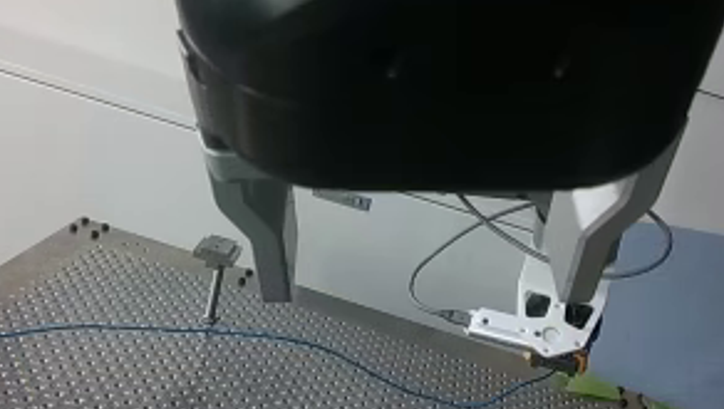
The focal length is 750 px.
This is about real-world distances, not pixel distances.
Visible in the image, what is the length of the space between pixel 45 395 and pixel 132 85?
1.009 m

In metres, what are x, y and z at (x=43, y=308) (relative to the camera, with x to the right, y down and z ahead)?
(-0.356, 0.117, 0.843)

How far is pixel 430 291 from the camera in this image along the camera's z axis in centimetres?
150.8

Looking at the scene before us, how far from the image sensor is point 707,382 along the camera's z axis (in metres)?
1.080

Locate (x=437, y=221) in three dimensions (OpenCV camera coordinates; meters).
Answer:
(0.147, 0.034, 1.457)

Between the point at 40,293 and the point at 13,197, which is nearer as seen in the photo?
the point at 40,293

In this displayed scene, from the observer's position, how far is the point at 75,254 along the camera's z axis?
976 mm

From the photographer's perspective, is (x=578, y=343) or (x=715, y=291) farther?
(x=715, y=291)

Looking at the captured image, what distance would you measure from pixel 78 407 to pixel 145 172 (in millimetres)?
895

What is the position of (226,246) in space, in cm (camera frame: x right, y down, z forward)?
(-15.0, 4.7, 83.9)

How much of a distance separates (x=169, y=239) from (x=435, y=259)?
0.560 metres

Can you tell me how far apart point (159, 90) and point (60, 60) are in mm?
227

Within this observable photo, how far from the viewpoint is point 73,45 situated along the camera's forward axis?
1.756 metres

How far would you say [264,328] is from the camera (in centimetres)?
91.9

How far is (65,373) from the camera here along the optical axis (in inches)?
29.47

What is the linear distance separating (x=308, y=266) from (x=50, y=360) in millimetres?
807

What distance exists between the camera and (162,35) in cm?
170.7

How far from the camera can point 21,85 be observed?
1528 mm

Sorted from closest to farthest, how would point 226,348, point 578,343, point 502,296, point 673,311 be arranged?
point 578,343 → point 226,348 → point 673,311 → point 502,296

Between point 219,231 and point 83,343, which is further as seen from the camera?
point 219,231

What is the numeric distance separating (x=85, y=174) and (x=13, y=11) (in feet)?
1.555

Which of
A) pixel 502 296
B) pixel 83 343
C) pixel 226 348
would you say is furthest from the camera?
pixel 502 296

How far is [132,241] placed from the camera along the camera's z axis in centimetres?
104.6
